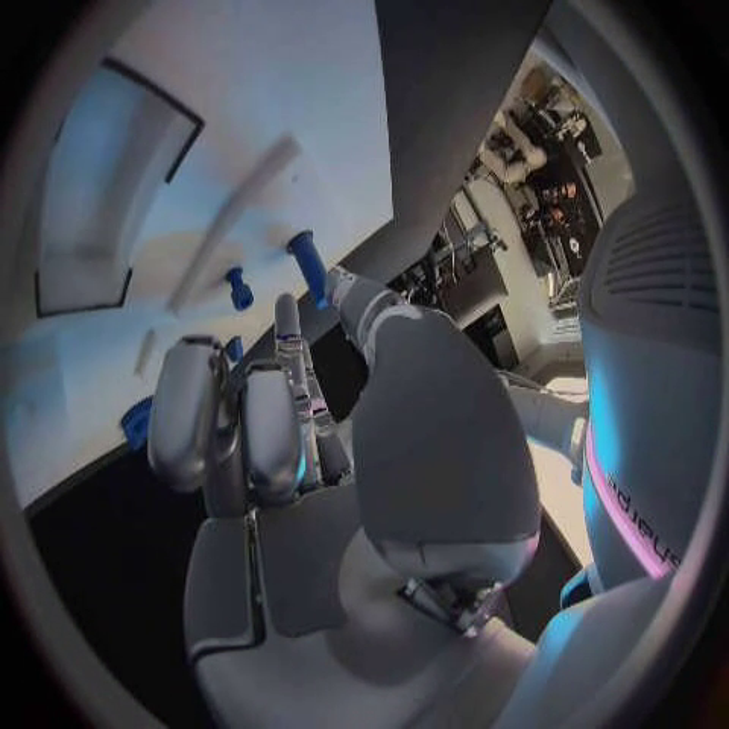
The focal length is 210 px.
Input: How far back from the lens is the point at 524,339?
[A] 13 feet [B] 21 feet [C] 8 feet
Output: C
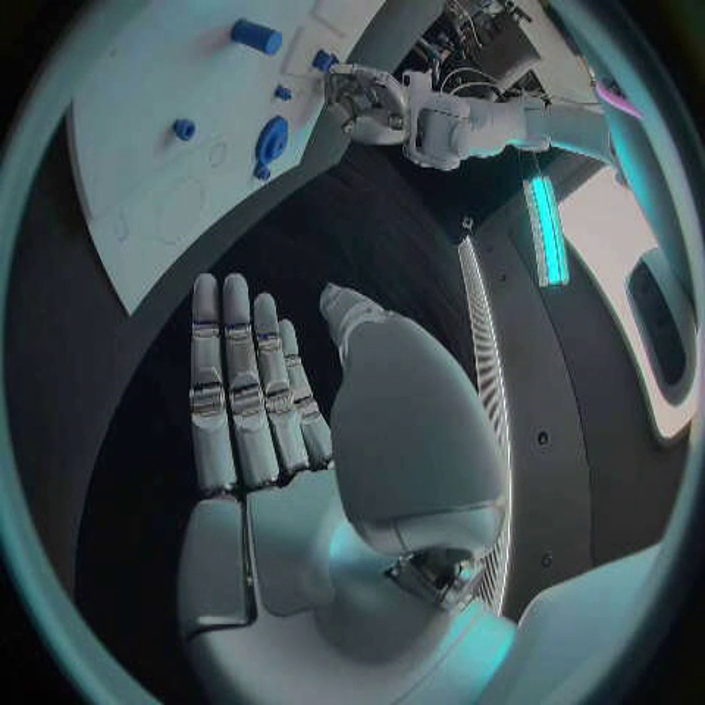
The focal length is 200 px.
Input: How far back from the lens is the point at 489,240?
[A] 8 feet [B] 5 feet [C] 13 feet [D] 3 feet
Output: A
